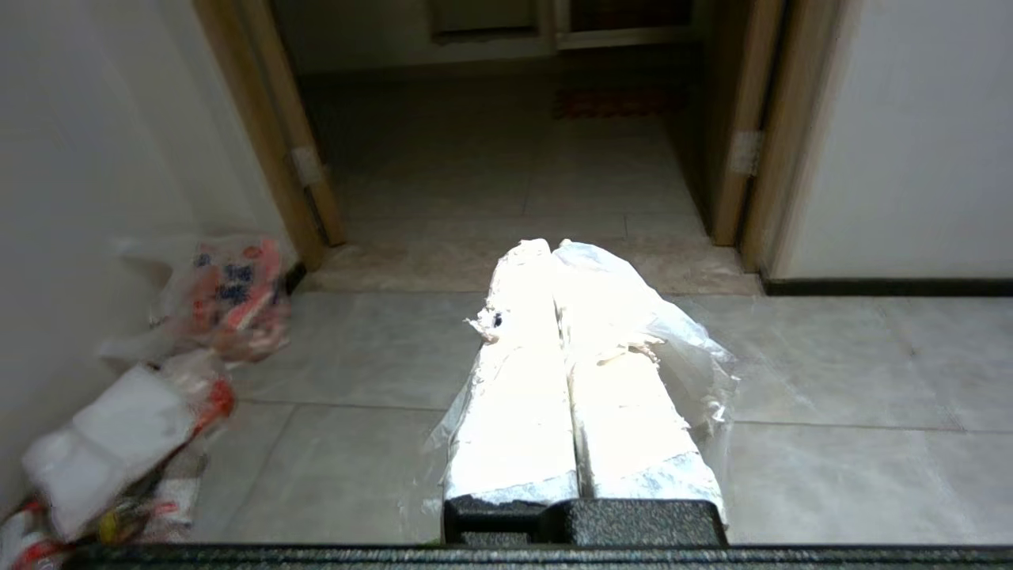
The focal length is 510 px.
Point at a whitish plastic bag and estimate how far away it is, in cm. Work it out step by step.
Position in the image: (219, 309)
Edges: (195, 236), (195, 347)
Size in pixels = 347 − 236 = 111 px
Real size ≈ 23.9 cm
Distance from the camera = focal length × real size ÷ size in pixels = 510 × 23.9 ÷ 111 = 109.8 cm
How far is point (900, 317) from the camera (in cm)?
106.1
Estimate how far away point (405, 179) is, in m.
1.837
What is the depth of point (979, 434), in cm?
83.9
